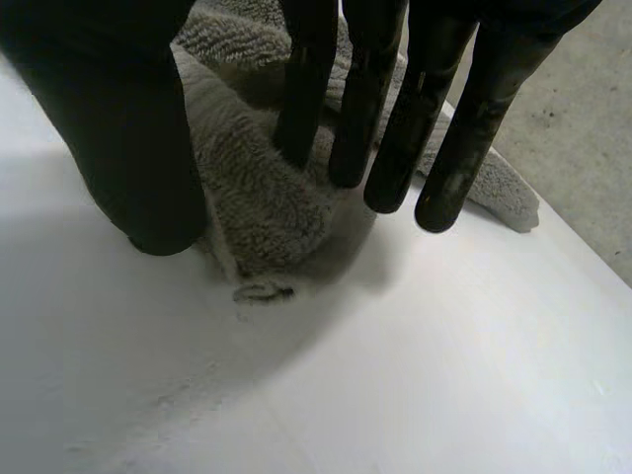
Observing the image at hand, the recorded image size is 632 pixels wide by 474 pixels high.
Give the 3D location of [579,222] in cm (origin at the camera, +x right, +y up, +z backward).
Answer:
(35.0, 1.5, -50.5)

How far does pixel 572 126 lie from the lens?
1.605 ft

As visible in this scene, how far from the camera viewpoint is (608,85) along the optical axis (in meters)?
0.460

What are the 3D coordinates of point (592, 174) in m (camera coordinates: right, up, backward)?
(0.353, 0.075, -0.487)

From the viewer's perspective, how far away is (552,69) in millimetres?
488

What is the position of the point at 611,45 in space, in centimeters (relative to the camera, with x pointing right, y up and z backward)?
(35.0, 22.0, -45.2)

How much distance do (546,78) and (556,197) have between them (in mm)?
155

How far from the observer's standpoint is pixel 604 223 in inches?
19.29

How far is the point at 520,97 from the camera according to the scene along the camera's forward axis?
20.23 inches

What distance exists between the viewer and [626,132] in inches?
18.10

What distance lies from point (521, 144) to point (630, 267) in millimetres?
204

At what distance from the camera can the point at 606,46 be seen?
0.454 m

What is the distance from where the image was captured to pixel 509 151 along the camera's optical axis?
0.536 metres

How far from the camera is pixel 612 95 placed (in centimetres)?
46.0
